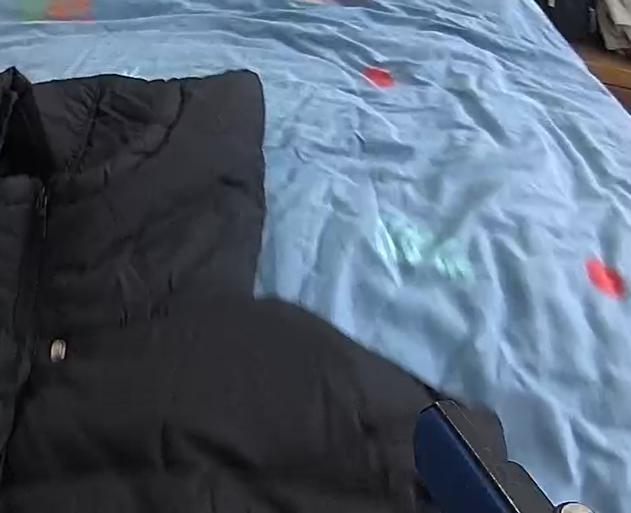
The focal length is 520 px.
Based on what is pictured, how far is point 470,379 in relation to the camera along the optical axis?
1.053 ft

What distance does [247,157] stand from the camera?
35.7 centimetres

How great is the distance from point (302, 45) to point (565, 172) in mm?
425

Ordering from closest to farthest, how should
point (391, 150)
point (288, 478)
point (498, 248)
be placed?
1. point (288, 478)
2. point (498, 248)
3. point (391, 150)

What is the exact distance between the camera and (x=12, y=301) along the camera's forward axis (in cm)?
27.3

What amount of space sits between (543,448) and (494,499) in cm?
24.3

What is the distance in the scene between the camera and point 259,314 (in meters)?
0.286

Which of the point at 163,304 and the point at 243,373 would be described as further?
the point at 163,304

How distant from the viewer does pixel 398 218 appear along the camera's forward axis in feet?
1.432

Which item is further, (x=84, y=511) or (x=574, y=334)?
(x=574, y=334)

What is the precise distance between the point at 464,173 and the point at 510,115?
162 mm

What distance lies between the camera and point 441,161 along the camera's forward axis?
19.83 inches

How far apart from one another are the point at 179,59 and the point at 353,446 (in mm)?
630

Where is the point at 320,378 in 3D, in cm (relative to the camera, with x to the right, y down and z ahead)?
(0.4, 6.0, 25.2)

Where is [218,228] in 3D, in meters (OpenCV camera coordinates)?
(-0.061, -0.018, 0.326)

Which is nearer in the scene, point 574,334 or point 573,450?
point 573,450

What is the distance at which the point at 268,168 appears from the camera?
48.6 centimetres

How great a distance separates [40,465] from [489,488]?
21.5 cm

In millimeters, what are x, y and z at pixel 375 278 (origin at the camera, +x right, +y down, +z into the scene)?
(44, 16, 381)

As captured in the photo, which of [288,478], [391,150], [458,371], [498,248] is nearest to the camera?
[288,478]

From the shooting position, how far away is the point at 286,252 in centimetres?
39.9

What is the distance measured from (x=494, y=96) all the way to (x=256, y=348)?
1.673ft

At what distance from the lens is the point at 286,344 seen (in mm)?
270
